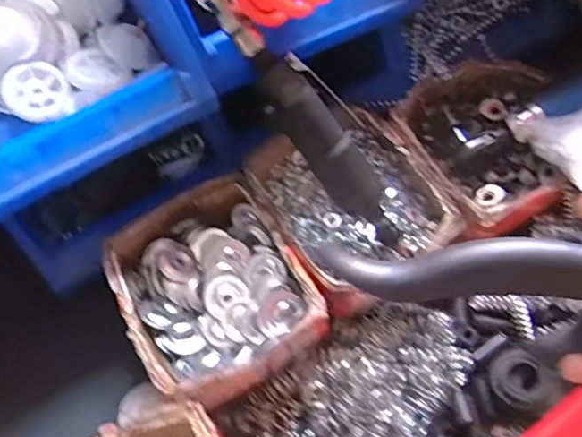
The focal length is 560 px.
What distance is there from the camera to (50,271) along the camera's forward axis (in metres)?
0.495

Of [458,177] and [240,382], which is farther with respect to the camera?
[458,177]

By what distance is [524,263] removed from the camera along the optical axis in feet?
0.659

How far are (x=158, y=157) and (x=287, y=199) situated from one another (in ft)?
0.406

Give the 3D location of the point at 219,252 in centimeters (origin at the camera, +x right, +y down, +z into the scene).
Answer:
(-6.2, 2.9, 49.2)

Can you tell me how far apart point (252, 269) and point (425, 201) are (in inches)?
6.49

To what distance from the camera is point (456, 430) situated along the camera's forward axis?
429 millimetres

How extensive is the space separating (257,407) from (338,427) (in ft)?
0.218

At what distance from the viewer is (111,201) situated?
0.531 metres

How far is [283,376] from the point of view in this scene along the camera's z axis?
45.5cm

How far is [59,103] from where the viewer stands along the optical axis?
459mm

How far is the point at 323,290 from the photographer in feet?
1.426

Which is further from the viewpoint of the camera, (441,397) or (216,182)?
(216,182)

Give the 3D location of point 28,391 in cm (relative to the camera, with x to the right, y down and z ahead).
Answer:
(-26.1, 17.2, 56.9)

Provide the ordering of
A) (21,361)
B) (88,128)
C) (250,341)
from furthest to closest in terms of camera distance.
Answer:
(21,361) → (250,341) → (88,128)

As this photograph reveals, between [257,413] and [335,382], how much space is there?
0.222 ft

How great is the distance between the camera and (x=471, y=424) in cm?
42.8

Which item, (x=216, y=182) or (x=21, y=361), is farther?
(x=21, y=361)

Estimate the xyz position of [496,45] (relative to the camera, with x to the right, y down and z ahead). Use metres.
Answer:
(0.212, -0.178, 0.576)

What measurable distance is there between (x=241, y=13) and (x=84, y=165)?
156 mm

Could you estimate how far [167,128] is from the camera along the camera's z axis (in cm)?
42.8

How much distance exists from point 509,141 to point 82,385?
1.597 ft

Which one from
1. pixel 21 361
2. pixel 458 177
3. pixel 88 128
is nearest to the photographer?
pixel 88 128
